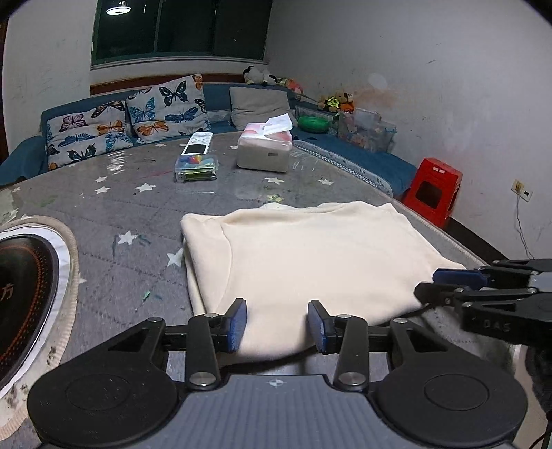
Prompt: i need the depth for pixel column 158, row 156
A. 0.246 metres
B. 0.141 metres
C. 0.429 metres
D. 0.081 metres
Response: C

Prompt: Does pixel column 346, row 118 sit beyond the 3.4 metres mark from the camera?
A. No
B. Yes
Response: A

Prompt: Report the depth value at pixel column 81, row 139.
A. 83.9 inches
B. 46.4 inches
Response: B

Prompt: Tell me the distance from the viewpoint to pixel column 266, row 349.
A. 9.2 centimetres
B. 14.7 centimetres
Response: B

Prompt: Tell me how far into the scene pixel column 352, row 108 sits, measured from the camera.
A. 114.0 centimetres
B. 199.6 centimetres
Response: B

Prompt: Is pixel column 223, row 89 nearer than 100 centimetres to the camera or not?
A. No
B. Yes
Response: A

